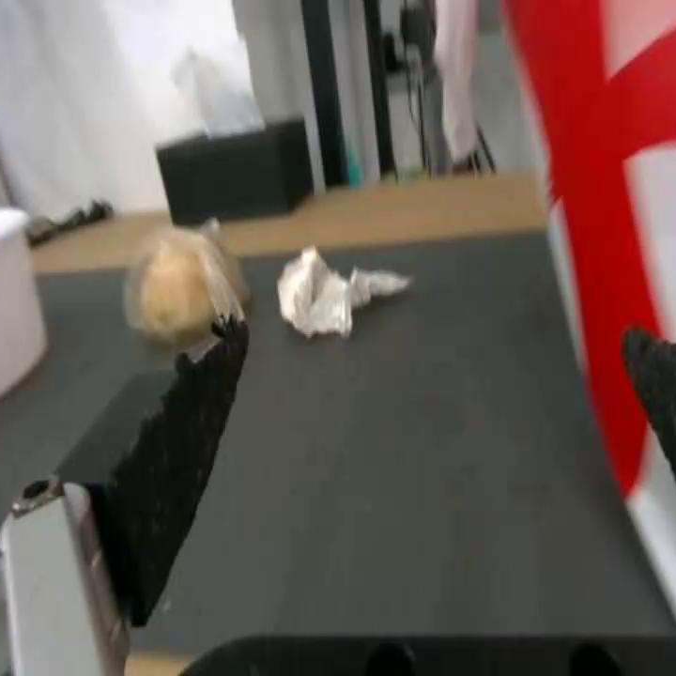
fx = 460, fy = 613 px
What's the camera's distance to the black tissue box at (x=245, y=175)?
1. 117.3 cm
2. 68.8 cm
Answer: 2
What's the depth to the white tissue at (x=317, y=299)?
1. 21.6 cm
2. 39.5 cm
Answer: 2
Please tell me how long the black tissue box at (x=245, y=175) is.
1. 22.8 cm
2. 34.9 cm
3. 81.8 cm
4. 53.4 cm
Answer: 1
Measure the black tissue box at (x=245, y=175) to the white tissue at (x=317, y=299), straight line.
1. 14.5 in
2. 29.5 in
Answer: 1
